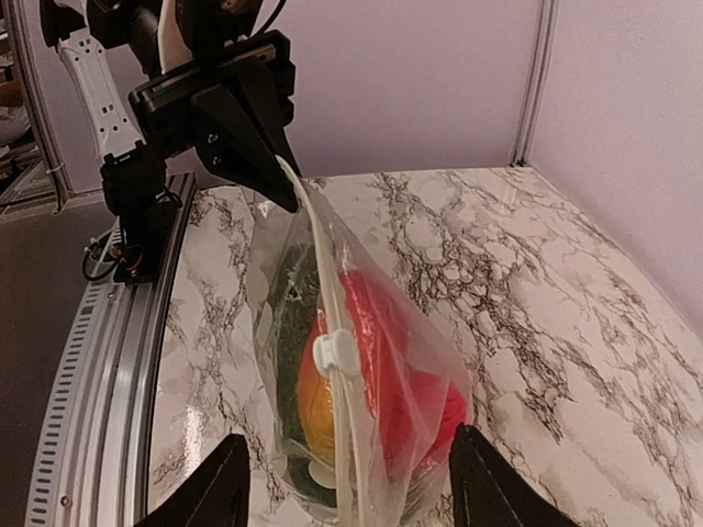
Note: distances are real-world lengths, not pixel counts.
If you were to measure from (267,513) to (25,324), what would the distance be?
1.369 ft

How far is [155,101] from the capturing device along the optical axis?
17.0 centimetres

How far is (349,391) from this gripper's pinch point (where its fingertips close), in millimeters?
21

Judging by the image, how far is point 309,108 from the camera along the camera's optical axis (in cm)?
67.3

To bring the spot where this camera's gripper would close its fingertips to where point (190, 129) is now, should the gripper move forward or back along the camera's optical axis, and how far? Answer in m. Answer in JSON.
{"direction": "forward", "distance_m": 0.102}

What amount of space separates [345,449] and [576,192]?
0.75 m

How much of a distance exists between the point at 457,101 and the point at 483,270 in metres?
0.42

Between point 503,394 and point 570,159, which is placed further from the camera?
point 570,159

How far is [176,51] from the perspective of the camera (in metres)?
0.17

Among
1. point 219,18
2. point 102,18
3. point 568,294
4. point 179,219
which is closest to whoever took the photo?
point 219,18

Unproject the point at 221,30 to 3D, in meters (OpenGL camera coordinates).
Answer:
(-0.065, 0.124, -0.171)

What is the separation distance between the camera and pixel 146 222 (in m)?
0.49

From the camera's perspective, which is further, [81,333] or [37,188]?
[37,188]

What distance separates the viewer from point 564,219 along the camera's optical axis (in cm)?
59.6

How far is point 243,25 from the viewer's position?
0.589ft

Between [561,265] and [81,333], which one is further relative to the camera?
[561,265]

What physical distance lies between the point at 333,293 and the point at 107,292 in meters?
0.45

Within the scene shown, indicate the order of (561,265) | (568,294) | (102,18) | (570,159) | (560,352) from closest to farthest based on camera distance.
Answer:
(102,18), (560,352), (568,294), (561,265), (570,159)

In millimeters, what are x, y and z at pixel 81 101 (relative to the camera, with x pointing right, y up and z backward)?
(-344, 210, -388)

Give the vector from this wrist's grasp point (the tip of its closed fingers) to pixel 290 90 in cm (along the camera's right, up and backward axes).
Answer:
(-3.6, 16.7, -14.5)

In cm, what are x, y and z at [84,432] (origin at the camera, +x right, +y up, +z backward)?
(-26.1, -17.3, -29.4)

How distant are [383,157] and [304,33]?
0.30m

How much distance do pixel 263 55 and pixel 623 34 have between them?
2.113 feet

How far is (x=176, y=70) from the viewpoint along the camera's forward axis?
0.590ft

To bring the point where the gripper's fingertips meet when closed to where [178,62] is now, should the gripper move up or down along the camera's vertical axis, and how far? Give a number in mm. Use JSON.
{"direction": "up", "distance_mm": 164}

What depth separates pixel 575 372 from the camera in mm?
357

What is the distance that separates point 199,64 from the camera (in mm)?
184
